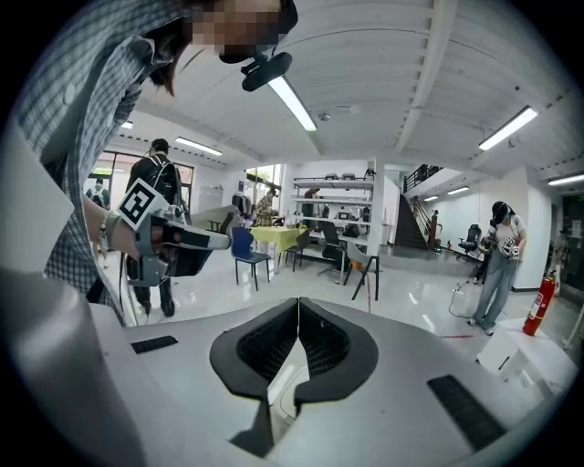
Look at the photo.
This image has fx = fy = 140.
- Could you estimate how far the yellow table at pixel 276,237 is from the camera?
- About 226.1 cm.
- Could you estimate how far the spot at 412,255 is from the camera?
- About 302.2 cm.
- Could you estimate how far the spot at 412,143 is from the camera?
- About 215.1 cm.
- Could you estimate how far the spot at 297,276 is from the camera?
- About 230.6 cm.
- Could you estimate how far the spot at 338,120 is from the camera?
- About 209.3 cm.
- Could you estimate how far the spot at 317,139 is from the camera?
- About 285.1 cm.
